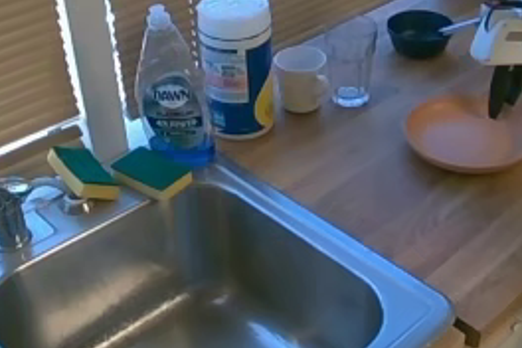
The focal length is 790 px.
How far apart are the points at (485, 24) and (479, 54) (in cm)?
4.4
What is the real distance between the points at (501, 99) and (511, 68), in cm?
5.3
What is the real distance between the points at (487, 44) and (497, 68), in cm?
8.5
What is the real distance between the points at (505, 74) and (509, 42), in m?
0.061
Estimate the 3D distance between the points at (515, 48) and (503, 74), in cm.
4.9
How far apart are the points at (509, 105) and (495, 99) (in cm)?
3.4
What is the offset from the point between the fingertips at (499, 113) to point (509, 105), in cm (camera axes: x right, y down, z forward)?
1.4, -1.3, -0.5
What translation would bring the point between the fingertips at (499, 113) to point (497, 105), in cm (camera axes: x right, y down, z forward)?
-0.9, -1.3, -2.5
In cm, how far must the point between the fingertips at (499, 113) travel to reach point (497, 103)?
3.2
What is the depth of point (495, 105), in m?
1.226
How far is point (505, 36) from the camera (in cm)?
114.7
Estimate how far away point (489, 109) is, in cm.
123.9
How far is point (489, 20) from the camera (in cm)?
113.0
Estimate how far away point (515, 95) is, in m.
1.233
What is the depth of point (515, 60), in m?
1.181
